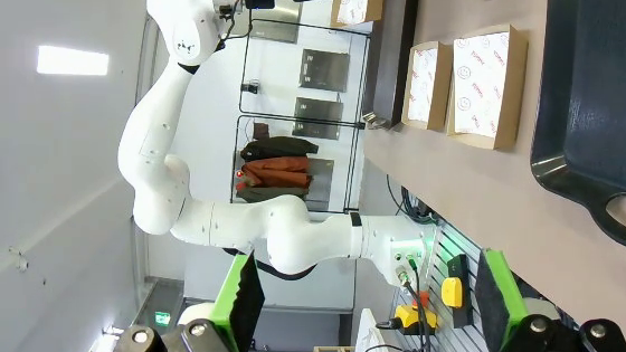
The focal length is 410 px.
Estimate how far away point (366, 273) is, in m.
4.207
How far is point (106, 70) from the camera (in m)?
2.873
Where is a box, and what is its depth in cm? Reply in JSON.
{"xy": [436, 91], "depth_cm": 63.2}
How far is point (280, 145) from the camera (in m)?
4.165
